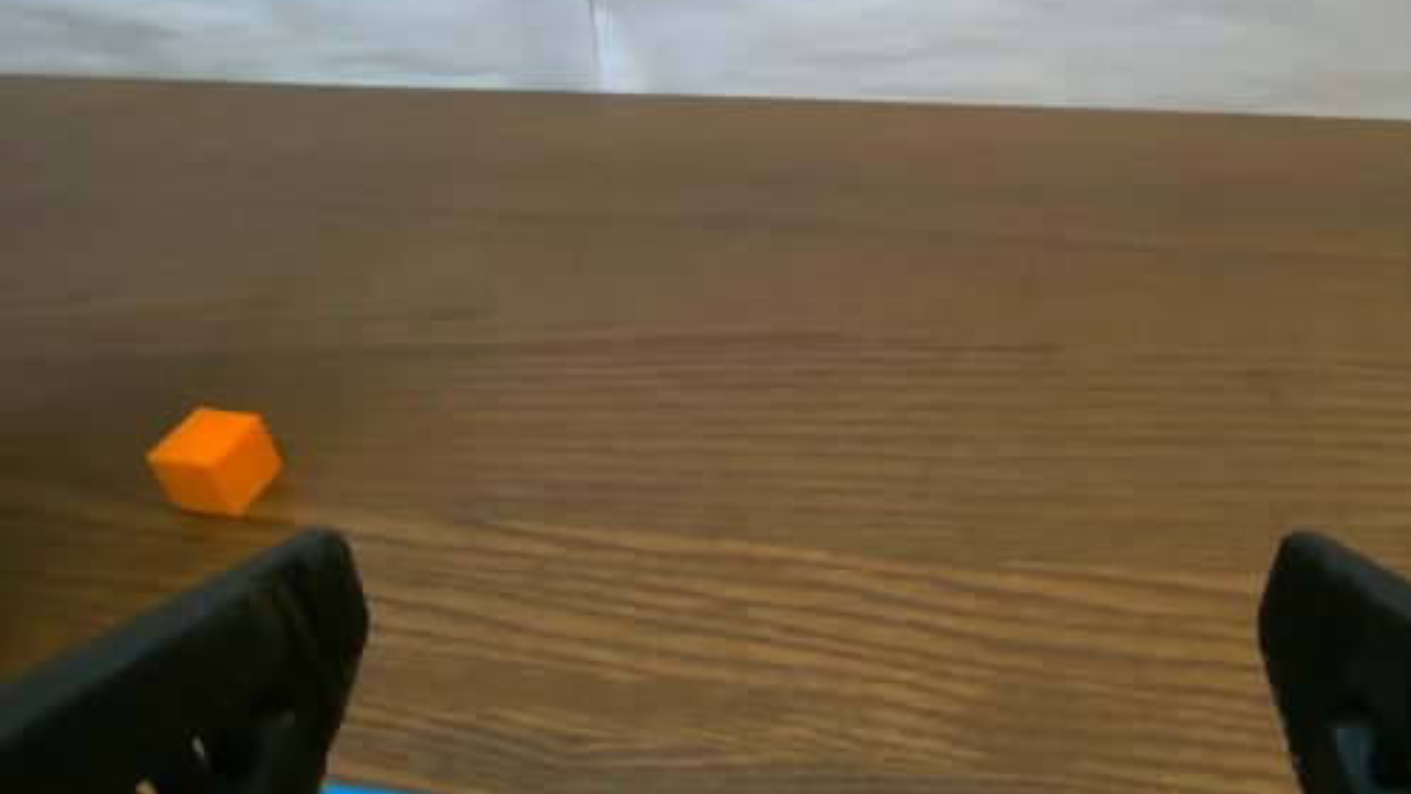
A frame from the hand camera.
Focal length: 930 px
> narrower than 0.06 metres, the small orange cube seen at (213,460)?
yep
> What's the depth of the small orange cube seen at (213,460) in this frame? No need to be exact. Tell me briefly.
It's 0.32 metres away.
